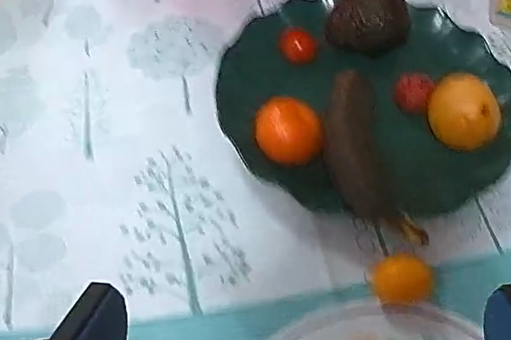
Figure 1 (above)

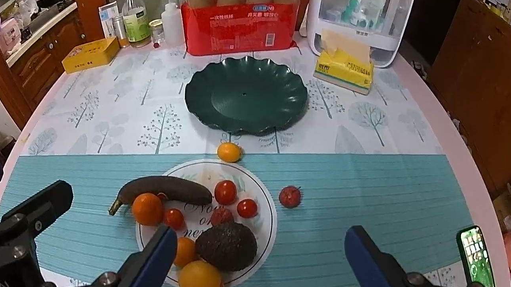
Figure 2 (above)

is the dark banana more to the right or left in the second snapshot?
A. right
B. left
B
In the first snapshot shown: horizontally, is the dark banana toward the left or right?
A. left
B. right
B
